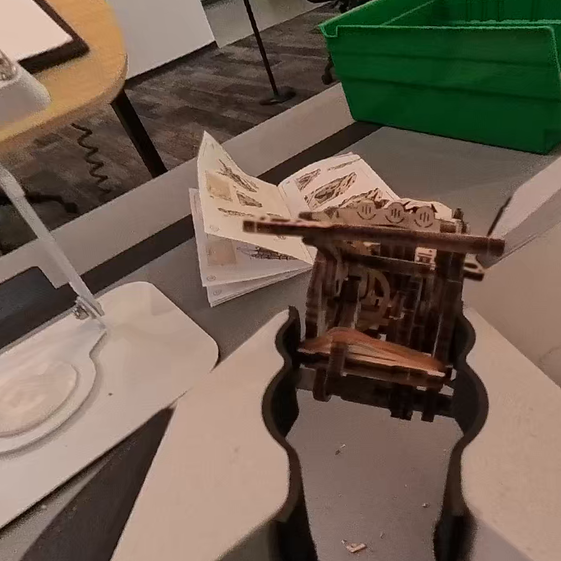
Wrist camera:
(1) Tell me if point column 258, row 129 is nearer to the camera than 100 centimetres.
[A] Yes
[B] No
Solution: A
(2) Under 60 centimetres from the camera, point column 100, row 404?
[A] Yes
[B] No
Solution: A
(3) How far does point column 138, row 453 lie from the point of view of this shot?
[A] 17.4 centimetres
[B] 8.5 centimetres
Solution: B
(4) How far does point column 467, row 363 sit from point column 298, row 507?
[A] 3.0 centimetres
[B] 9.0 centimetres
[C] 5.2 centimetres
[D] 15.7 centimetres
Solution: C
